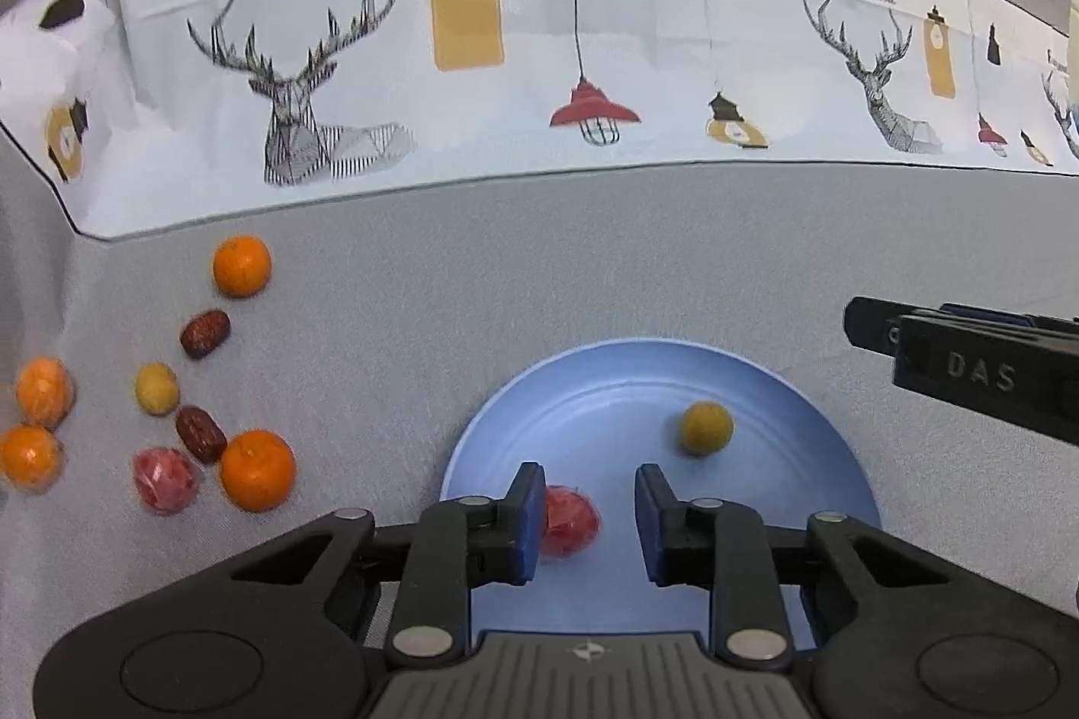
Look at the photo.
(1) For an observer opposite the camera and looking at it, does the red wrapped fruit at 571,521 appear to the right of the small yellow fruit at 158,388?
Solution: no
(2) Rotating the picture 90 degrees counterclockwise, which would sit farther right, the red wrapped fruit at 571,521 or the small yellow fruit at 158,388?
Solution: the red wrapped fruit
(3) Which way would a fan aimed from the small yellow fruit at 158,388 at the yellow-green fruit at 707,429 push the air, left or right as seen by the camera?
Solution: right
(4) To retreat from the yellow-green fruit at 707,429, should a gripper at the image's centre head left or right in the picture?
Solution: left
